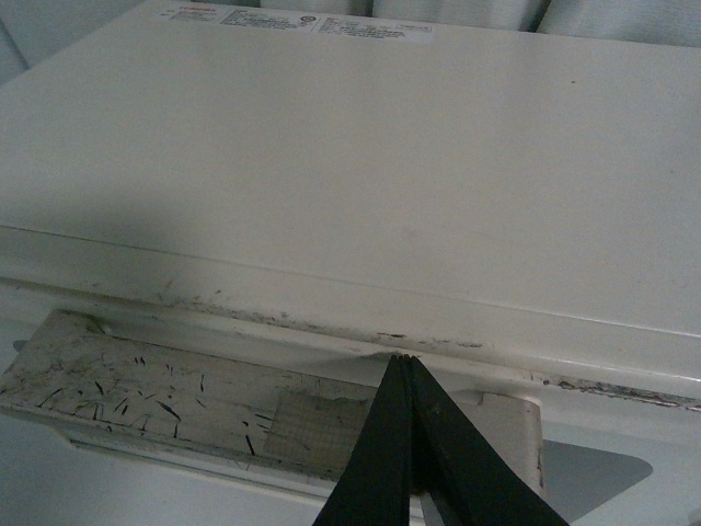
Query: How far from the camera would you say the spot at (267, 408) is? A rough figure will do.
Result: about 10 centimeters
Query: The spot at (670, 27) is how far from the camera? A rough figure will do.
Result: about 22 centimeters
Query: Where along the depth axis is the spot at (616, 317), counting from the camera? A rough figure will do.
Result: about 10 centimeters
Query: What depth would a depth sensor at the camera report for the spot at (576, 436)? A rough figure will do.
Result: about 12 centimeters
Query: how far away is the spot at (267, 408) from the spot at (576, 436)
A rough figure will do.
Result: about 8 centimeters
